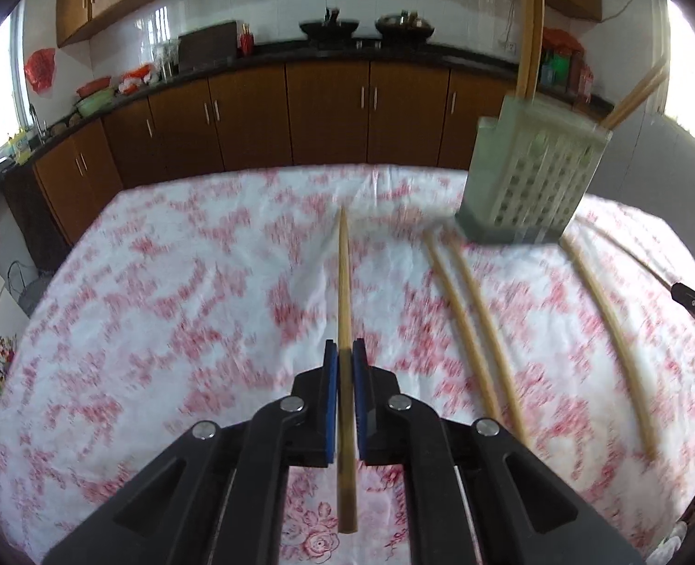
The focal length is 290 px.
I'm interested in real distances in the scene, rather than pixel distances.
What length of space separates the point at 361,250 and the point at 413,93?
1.245 metres

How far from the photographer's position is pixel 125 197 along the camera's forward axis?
0.329m

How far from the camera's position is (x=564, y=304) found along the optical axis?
19.9 centimetres

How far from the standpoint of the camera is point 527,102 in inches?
5.57

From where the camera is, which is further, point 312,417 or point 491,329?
point 491,329

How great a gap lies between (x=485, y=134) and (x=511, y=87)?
1383 millimetres

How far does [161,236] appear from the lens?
0.257m

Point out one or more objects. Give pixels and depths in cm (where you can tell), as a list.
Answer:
- pale perforated holder (536, 181): 19.7 cm
- wooden chopstick (344, 297)

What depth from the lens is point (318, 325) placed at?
189 mm

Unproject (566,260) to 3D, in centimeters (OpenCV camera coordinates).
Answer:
(23.6, -2.3, 24.0)

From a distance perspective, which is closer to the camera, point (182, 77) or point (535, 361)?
point (535, 361)

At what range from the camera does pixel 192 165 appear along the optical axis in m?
1.309

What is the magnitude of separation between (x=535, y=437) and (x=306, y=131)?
4.650 ft

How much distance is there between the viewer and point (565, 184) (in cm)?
19.9

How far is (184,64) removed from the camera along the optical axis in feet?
3.949

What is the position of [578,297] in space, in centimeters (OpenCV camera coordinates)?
(22.0, 1.5, 20.5)

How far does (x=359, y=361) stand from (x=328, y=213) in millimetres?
201
